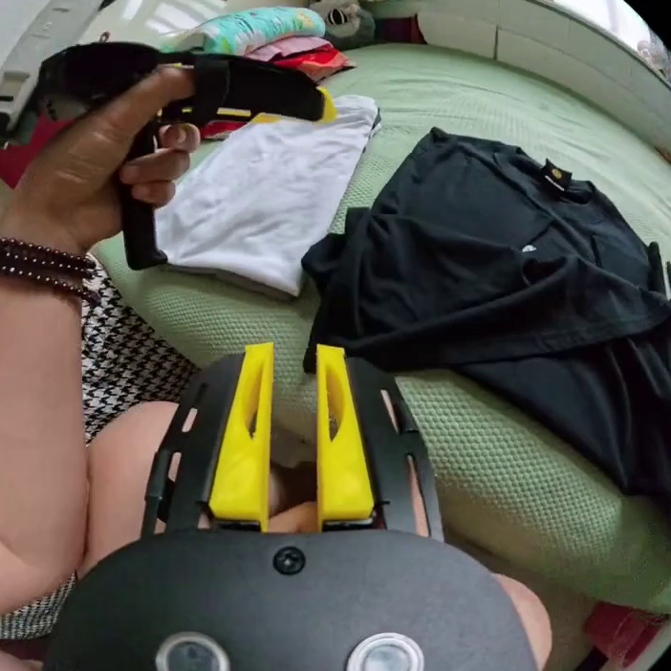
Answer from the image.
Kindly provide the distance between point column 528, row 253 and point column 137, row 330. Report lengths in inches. About 29.7 inches, straight-line.
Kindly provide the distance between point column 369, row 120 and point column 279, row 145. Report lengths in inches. About 6.3 inches, straight-line.
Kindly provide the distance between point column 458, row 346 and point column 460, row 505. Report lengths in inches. About 6.5 inches, straight-line.
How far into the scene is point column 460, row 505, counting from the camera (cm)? I'd estimate 22.8 centimeters.
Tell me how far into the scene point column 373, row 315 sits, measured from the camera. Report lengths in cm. Close to 30.5 centimeters.
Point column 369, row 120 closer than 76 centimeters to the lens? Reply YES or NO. YES
